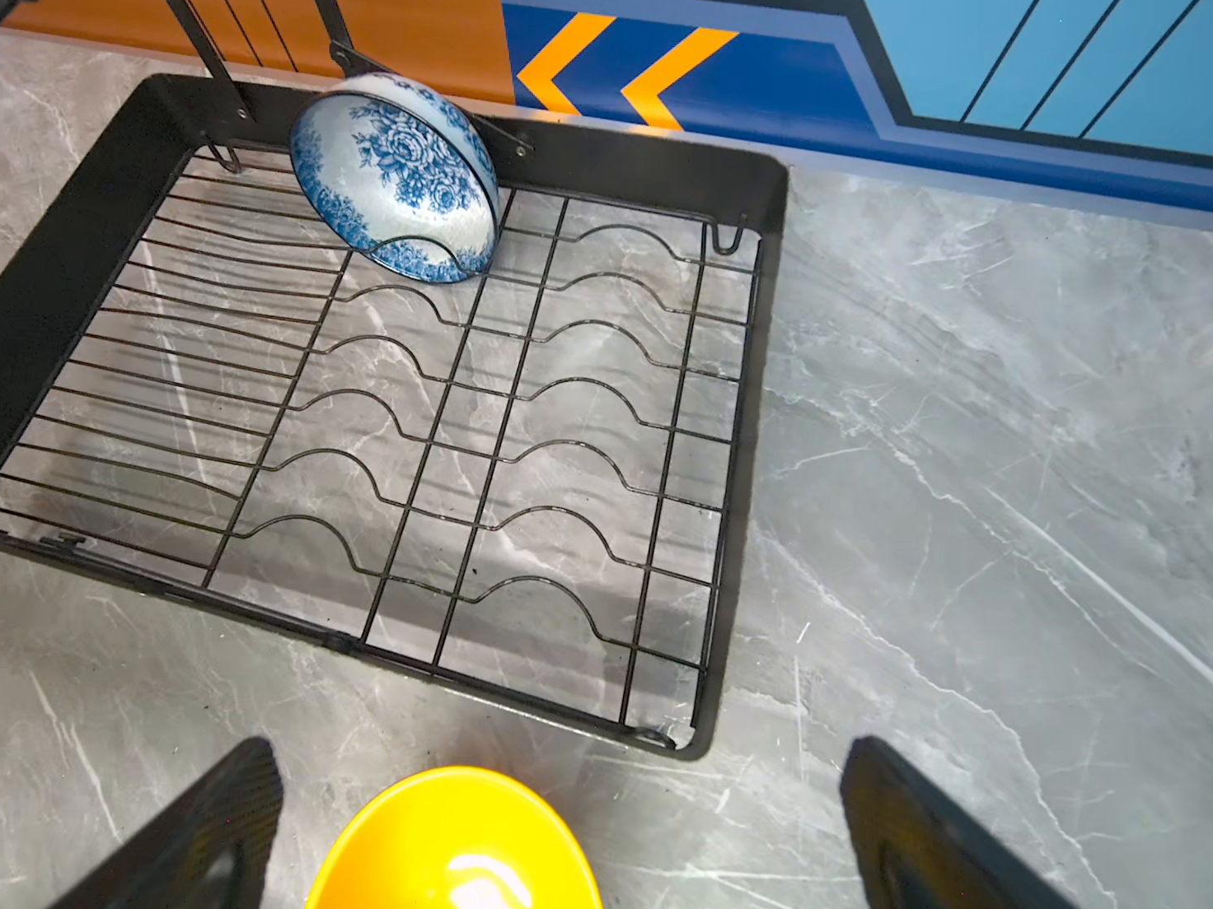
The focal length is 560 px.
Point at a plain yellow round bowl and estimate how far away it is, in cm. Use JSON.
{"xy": [453, 871], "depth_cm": 23.8}
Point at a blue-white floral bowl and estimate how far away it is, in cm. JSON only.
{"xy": [399, 185], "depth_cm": 34.8}
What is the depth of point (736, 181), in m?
0.32
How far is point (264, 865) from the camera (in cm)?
8.5
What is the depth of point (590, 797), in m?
0.26
